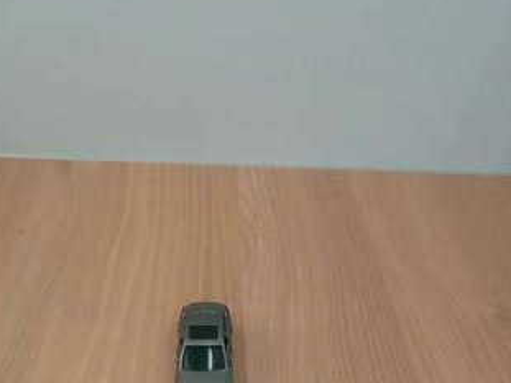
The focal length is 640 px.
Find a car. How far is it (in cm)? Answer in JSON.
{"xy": [202, 329], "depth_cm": 30.0}
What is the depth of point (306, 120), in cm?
46.4
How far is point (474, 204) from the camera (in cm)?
44.2
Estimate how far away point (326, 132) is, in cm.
46.8
